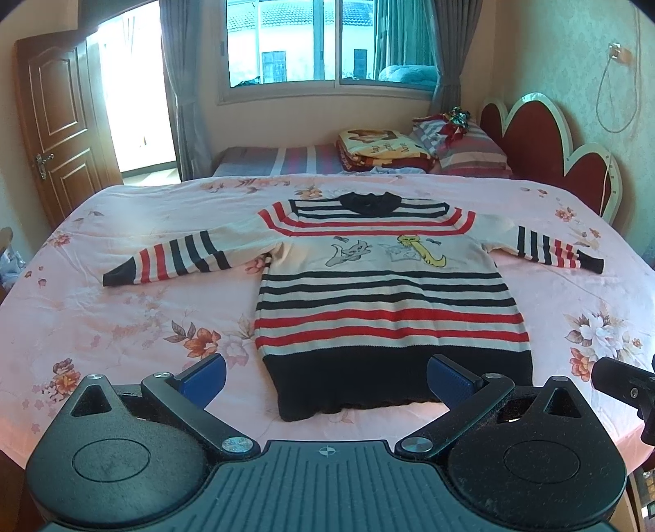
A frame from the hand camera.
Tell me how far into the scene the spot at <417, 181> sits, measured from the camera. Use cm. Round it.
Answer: approximately 86 cm
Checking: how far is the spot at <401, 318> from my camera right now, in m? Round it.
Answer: approximately 0.45 m
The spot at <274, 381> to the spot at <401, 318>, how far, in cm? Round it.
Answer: approximately 21 cm
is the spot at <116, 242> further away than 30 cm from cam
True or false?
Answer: true
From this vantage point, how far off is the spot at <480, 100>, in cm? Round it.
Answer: approximately 190 cm
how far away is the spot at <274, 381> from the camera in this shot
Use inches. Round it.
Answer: approximately 15 in
